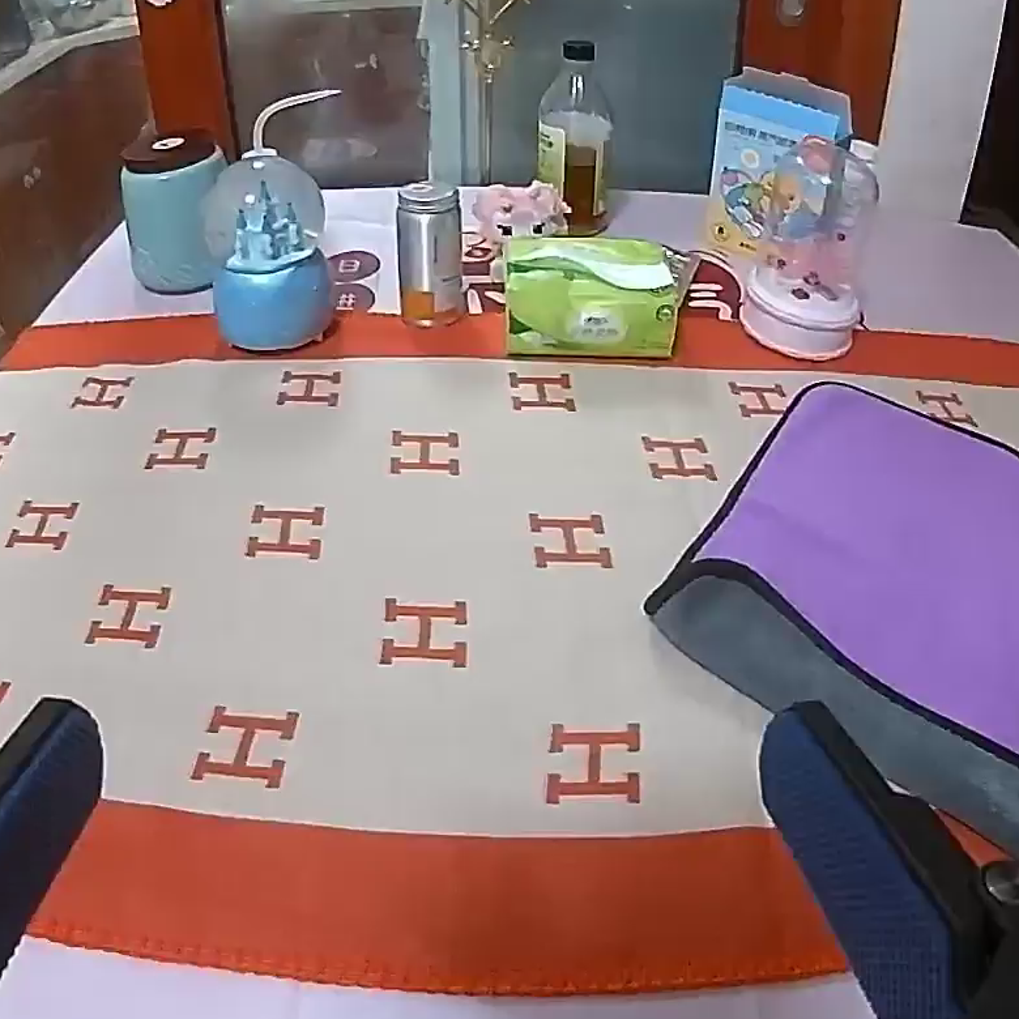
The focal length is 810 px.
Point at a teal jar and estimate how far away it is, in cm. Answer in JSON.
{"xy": [170, 212], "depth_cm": 68.1}
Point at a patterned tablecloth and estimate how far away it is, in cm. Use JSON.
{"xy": [298, 538], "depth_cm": 50.1}
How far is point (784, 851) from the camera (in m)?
0.333
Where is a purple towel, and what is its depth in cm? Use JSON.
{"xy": [925, 565], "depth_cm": 45.0}
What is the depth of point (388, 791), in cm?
37.3
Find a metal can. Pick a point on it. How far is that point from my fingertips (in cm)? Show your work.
Where the fingertips would meet: at (420, 691), depth ≈ 13.1 cm
Metal can: at (431, 251), depth ≈ 63.7 cm
Forward = object depth − fingertip depth = 63.7 − 13.1 = 50.6 cm
Right of the fingertips ≈ 0.8 cm
Down from the fingertips ≈ -22.1 cm
Straight-line distance = √(forward² + right² + down²) = √(50.6² + 0.8² + (-22.1)²) = 55.2 cm
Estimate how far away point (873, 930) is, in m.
0.075
